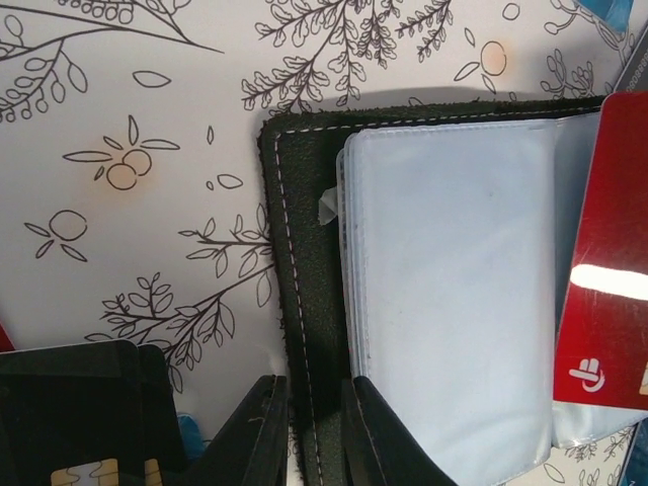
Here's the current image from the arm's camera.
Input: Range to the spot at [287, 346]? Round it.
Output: I'd estimate 0.10 metres.
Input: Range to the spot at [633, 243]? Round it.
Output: I'd estimate 0.11 metres.
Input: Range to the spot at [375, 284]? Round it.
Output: I'd estimate 0.10 metres.
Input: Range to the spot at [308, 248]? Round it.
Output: I'd estimate 0.09 metres.
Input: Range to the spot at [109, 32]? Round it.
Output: I'd estimate 0.08 metres.
